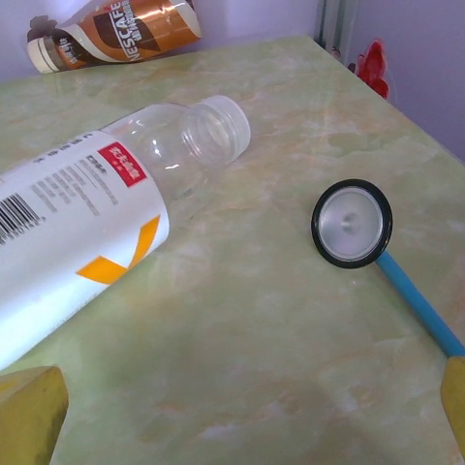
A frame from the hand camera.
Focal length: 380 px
**When rendering a z-buffer whose values increase with distance from the camera, which has the smaller value, the blue stem at pixel <422, 305> or the amber Nescafe bottle at pixel <117, 34>?**
the blue stem

**Suppose wrapping paper unrolled sideways across the frame reached the white-labelled bottle at pixel <59, 242> first and the blue stem at pixel <422, 305> second. Which edge, left or right, did it start at?**
left

**Of the white-labelled bottle at pixel <59, 242> and the blue stem at pixel <422, 305>, how many sit further left in the photo than the blue stem at pixel <422, 305>: one or none?**
one

